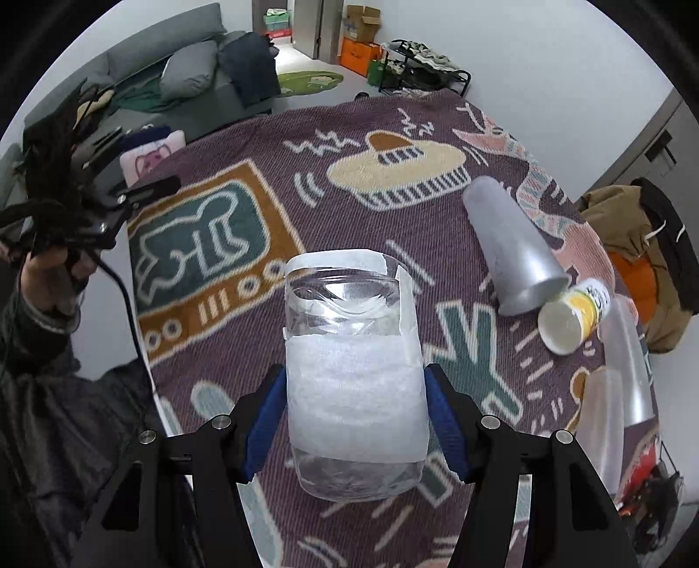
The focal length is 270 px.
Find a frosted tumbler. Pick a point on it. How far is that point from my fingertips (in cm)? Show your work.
Where the fingertips would meet: pixel (356, 374), depth ~ 12.9 cm
Frosted tumbler: pixel (355, 379), depth ~ 10.1 cm
Ahead = object depth - fingertip depth = 10.1 - 12.9 = -2.8 cm
Right of the fingertips ~ 0.0 cm
Down from the fingertips ~ -0.6 cm
Distance = sqrt(ahead**2 + right**2 + down**2) = sqrt((-2.8)**2 + 0.0**2 + (-0.6)**2) = 2.9 cm
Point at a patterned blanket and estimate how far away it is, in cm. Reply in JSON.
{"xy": [377, 174], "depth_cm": 30.8}
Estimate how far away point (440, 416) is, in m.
0.087
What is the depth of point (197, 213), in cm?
25.8
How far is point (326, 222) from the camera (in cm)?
27.3
